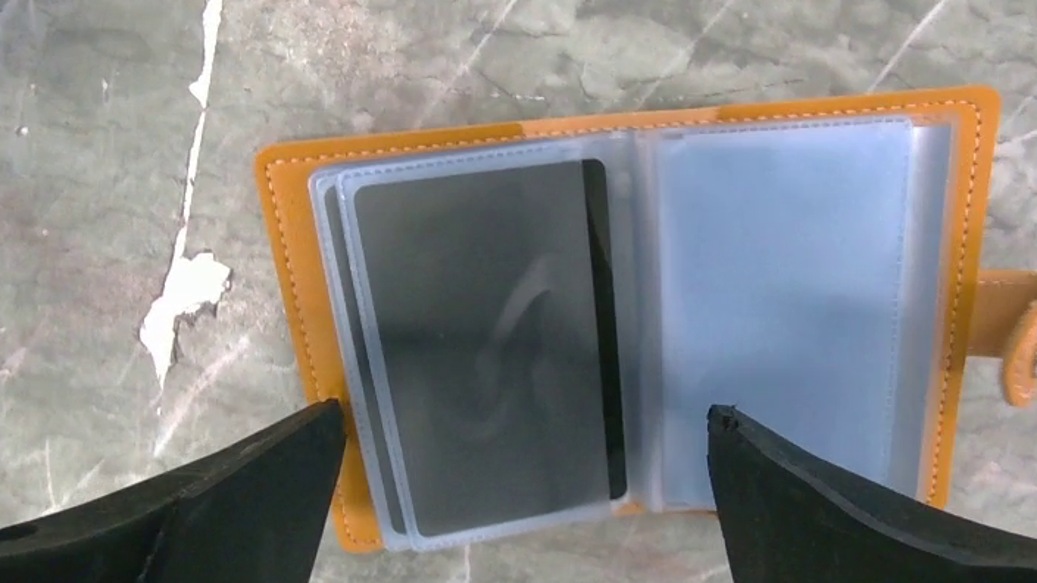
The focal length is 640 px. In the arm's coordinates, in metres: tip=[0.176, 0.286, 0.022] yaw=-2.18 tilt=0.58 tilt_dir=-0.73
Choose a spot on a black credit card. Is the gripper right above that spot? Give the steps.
Black credit card: at (483, 342)
Spot straight below the gripper: (519, 415)
Offset right in the picture ≈ -0.008 m
Offset up in the picture ≈ 0.017 m
Picture right, in the arm's axes = (cos(yaw), sin(yaw)) = (cos(-2.18), sin(-2.18)) = (-0.572, -0.820)
Picture up, in the arm's axes = (-sin(yaw), cos(yaw)) = (0.820, -0.572)
Move = offset right * picture right + offset up * picture up = -0.008 * (-0.572, -0.820) + 0.017 * (0.820, -0.572) = (0.019, -0.003) m
Target = tip + move = (0.176, 0.286) + (0.019, -0.003) = (0.195, 0.283) m
Length of the move = sqrt(0.019^2 + (-0.003)^2) = 0.019 m
Lined up (within 0.02 m)? 0.019 < 0.02, so yes
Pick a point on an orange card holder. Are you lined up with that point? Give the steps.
Orange card holder: at (792, 281)
Spot straight below the gripper: (519, 415)
Offset right in the picture ≈ 0.061 m
Offset up in the picture ≈ 0.031 m
Picture right, in the arm's axes = (cos(yaw), sin(yaw)) = (cos(-2.18), sin(-2.18)) = (-0.572, -0.820)
Picture up, in the arm's axes = (-sin(yaw), cos(yaw)) = (0.820, -0.572)
Move = offset right * picture right + offset up * picture up = 0.061 * (-0.572, -0.820) + 0.031 * (0.820, -0.572) = (-0.009, -0.068) m
Target = tip + move = (0.176, 0.286) + (-0.009, -0.068) = (0.167, 0.218) m
Length of the move = sqrt((-0.009)^2 + (-0.068)^2) = 0.069 m
Lined up (within 0.02 m)? 0.069 >= 0.02, so no
